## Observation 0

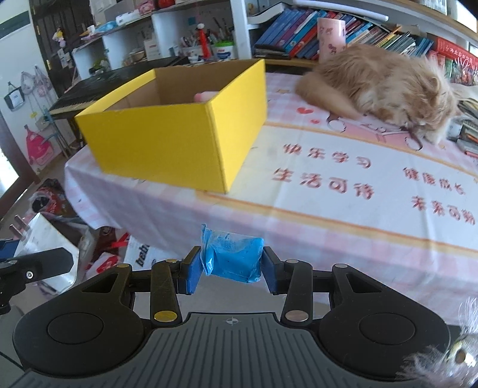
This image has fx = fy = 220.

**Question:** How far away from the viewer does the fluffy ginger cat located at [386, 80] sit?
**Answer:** approximately 13.0 in

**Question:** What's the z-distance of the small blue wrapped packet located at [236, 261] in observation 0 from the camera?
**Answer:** approximately 5.0 in

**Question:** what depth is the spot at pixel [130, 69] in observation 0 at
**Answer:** approximately 32.0 in

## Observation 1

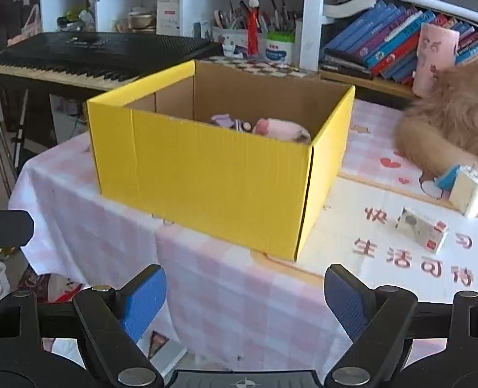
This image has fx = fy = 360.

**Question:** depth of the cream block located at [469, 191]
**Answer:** approximately 15.3 in

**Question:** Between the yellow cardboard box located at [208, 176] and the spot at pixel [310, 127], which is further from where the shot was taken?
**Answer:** the spot at pixel [310, 127]

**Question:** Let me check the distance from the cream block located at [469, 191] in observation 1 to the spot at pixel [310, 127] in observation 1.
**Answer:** approximately 8.8 in

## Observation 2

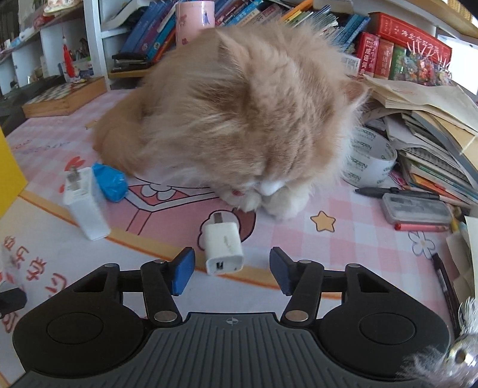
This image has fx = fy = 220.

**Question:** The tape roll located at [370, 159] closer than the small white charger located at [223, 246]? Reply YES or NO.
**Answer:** NO

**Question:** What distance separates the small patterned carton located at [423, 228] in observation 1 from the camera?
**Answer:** approximately 13.6 in

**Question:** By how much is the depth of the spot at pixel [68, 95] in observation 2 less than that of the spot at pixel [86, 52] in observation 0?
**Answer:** 25.5 in

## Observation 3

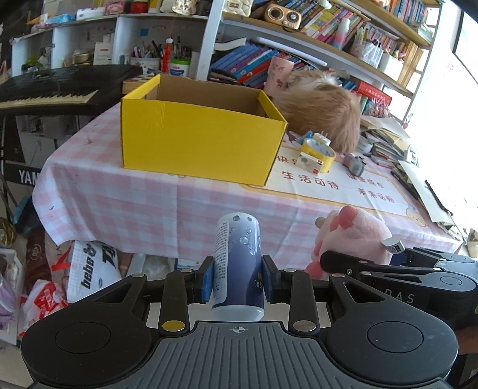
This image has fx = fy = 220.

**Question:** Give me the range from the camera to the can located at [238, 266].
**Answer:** approximately 4.9 in

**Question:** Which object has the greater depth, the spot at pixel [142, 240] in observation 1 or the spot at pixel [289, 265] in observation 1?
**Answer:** the spot at pixel [142, 240] in observation 1

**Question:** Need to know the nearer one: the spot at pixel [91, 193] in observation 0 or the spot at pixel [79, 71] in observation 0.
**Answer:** the spot at pixel [91, 193] in observation 0

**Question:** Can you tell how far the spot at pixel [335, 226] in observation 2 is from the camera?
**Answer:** approximately 7.5 in

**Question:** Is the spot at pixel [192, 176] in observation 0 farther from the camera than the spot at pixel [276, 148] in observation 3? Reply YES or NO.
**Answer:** NO

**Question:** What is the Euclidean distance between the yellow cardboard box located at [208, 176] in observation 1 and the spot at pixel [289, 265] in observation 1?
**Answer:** approximately 4.3 in

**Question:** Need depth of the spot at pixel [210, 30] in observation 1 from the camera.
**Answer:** approximately 41.0 in

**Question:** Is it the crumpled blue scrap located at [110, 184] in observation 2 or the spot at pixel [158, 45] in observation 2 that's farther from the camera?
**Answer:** the spot at pixel [158, 45] in observation 2

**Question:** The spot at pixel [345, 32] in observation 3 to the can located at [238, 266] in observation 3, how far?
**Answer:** approximately 38.4 in

